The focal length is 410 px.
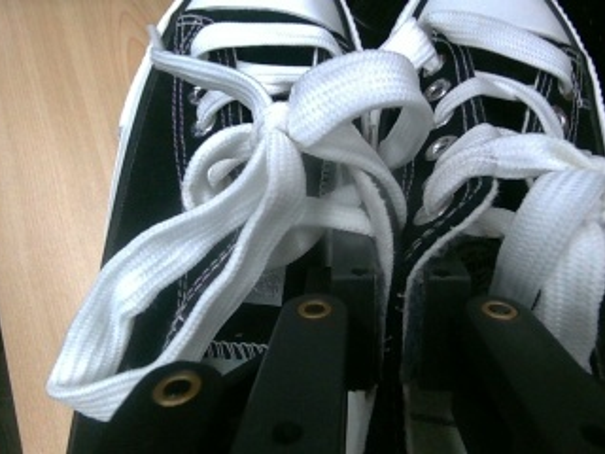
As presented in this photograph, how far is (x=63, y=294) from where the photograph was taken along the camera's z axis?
27.4cm

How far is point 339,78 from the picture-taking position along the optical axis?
3.20 inches

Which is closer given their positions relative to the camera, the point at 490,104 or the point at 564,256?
the point at 564,256

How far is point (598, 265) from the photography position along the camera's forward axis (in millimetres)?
77

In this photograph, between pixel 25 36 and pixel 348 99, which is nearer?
pixel 348 99

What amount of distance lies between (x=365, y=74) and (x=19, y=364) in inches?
10.93

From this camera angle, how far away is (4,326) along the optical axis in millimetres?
267

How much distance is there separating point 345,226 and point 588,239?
51mm

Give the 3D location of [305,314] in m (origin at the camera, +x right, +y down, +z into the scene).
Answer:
(0.001, 0.015, 0.072)

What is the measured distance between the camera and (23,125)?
1.026ft

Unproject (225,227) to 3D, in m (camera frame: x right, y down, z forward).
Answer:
(-0.016, 0.000, 0.089)

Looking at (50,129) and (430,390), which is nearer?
(430,390)

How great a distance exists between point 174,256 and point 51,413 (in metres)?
0.224

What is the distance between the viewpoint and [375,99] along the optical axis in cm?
8.0

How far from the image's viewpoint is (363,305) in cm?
7.9

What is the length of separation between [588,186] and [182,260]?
0.086 m

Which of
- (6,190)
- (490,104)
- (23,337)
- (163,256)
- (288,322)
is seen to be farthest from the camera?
(6,190)

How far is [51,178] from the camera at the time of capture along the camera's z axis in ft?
0.983

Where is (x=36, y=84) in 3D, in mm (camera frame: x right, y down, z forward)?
(-197, -107, 325)

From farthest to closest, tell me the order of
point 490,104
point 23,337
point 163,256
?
point 23,337 → point 490,104 → point 163,256

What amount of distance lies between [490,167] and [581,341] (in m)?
0.041

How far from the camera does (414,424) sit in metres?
0.080
